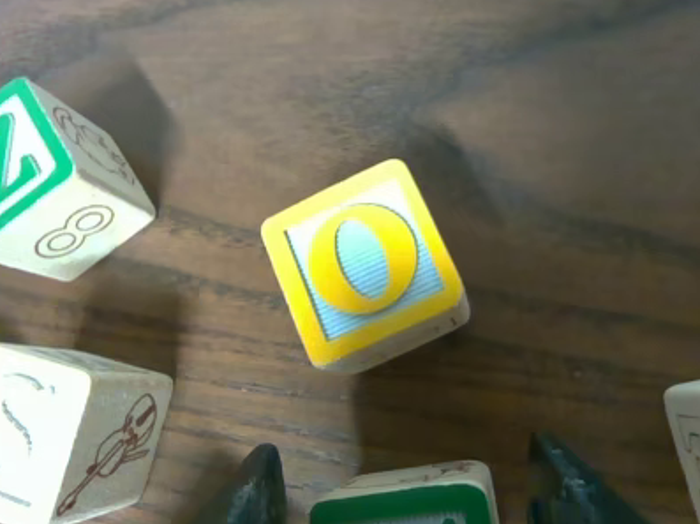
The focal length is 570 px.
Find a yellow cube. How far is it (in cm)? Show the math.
Pixel: (364, 267)
Opposite edges: (289, 306), (439, 235)
Span in pixels = sqrt((439 - 289)**2 + (306 - 235)**2) = 166 px
Physical span ~ 2.9 cm
Distance from the camera = focal length * physical span / span in pixels = 570 * 2.9 / 166 = 10.0 cm
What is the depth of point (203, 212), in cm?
14.3
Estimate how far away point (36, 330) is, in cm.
14.4
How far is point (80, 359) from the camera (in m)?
0.12
